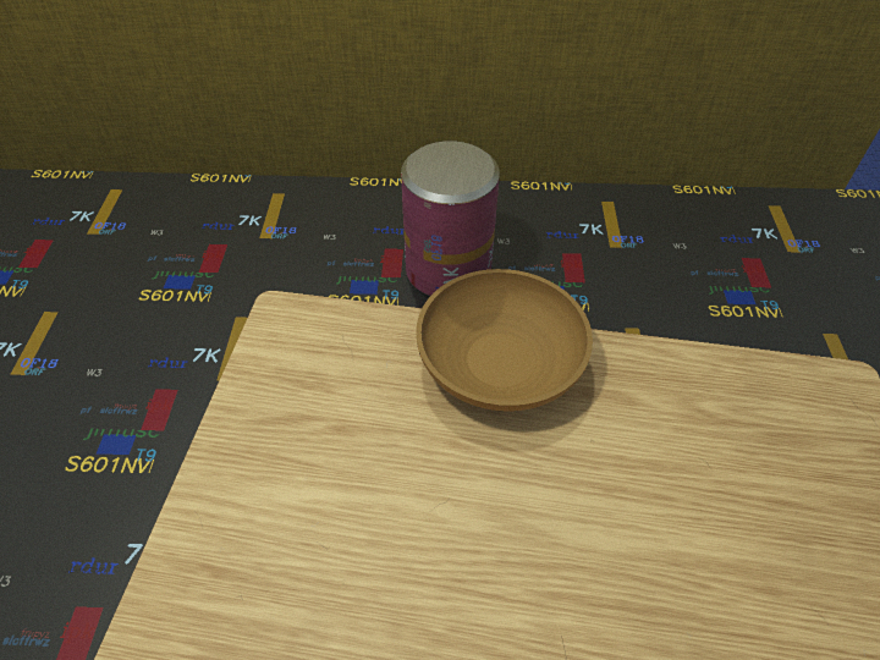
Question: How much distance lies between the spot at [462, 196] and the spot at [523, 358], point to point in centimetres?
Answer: 13.4

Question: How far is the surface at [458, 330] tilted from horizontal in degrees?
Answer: 29

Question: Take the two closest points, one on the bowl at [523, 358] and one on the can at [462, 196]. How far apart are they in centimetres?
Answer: 0.5

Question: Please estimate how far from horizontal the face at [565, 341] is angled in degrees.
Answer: 39

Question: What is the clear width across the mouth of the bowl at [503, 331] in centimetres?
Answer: 12.2

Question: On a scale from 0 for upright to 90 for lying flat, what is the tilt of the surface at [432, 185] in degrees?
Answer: 89

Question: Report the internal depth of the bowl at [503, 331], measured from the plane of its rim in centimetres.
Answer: 3.4

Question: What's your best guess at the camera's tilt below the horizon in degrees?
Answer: 50

